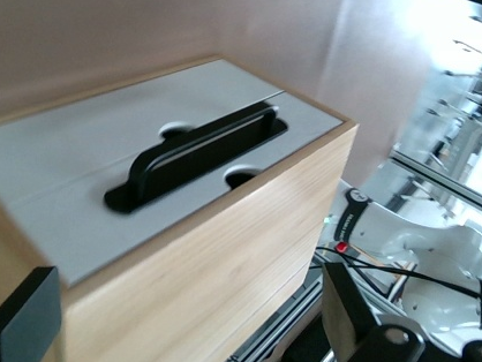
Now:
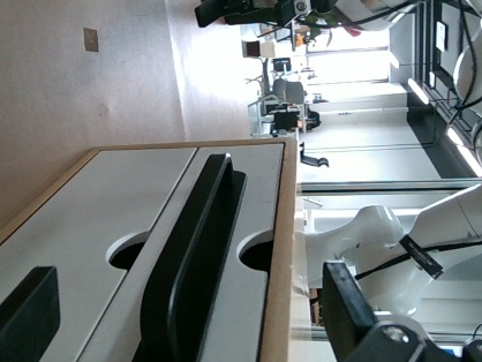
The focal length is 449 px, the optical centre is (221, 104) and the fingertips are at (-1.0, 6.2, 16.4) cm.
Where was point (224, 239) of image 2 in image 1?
[226, 157]
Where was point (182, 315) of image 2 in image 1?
[157, 178]
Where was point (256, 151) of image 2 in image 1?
[317, 116]
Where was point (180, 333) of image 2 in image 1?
[148, 184]
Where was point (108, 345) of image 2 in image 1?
[123, 170]
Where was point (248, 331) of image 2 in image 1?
[182, 209]
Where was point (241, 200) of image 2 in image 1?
[266, 141]
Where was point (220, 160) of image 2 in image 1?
[263, 107]
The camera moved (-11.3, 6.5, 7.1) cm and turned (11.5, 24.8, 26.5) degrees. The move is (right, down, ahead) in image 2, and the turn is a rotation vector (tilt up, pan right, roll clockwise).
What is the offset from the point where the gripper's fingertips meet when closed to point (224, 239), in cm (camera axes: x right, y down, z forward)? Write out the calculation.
Same point in image 1: (226, 157)
Lens distortion: small
Corrected for the turn = (226, 157) rotated by (-11.5, -24.8, -26.5) degrees = (73, 298)
Disparity in x = 73 − 224 = -151 px
Pixels from centre = 73 − 221 = -148 px
Depth = (focal length × move right − pixels from centre × move ahead) / disparity = (449 × (-11.3) − (-148) × 7.1) / (-151) = (-5073.7 − (-1050.8)) / (-151) = -4022.9 / (-151) = 26.6 cm
Right of the camera = (x − centre x) × depth / focal length = (224 − 221) × 26.6 / 449 = 0.2 cm
Down from the camera = (y − centre y) × depth / focal length = (239 − 104) × 26.6 / 449 = 8.0 cm
Offset = (right, down, depth) − fingertips = (0.2, 8.0, 26.6) − (-1.0, 6.2, 16.4) = (1.2, 1.8, 10.2) cm
Between the fingers? no
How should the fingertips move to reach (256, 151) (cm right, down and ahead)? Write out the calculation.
Same point in image 1: (317, 116)
Lens distortion: small
Corrected for the turn = (317, 116) rotated by (-11.5, -24.8, -26.5) degrees = (143, 206)
Disparity in x = 143 − 256 = -113 px
Pixels from centre = 143 − 221 = -78 px
Depth = (focal length × move right − pixels from centre × move ahead) / disparity = (449 × (-11.3) − (-78) × 7.1) / (-113) = (-5073.7 − (-553.8)) / (-113) = -4519.9 / (-113) = 40.0 cm
Right of the camera = (x − centre x) × depth / focal length = (256 − 221) × 40.0 / 449 = 3.1 cm
Down from the camera = (y − centre y) × depth / focal length = (151 − 104) × 40.0 / 449 = 4.2 cm
Offset = (right, down, depth) − fingertips = (3.1, 4.2, 40.0) − (-1.0, 6.2, 16.4) = (4.1, -2.0, 23.6) cm
Between the fingers? no
